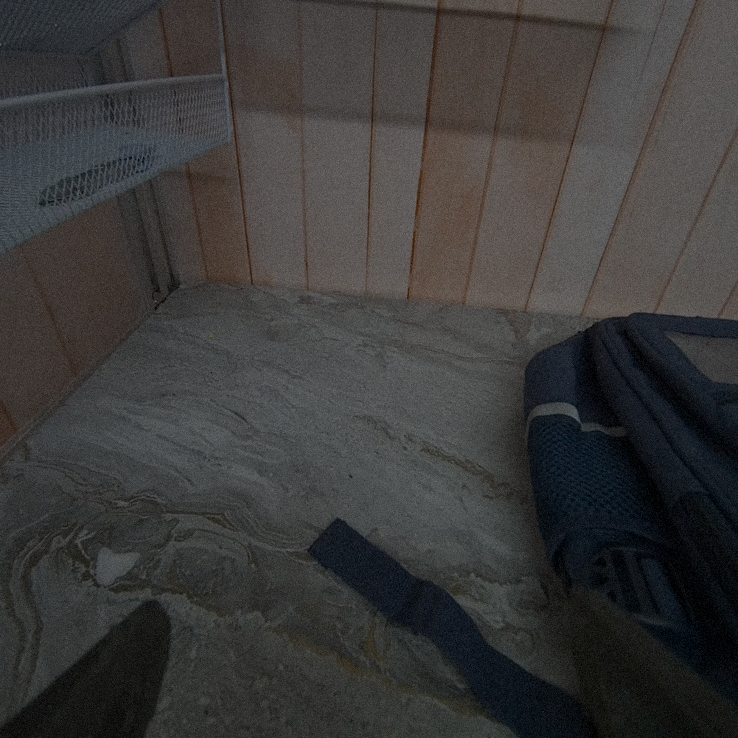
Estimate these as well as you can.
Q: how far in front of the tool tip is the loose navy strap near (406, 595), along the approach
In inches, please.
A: about 3.0 inches
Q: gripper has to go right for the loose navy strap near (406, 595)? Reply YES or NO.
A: YES
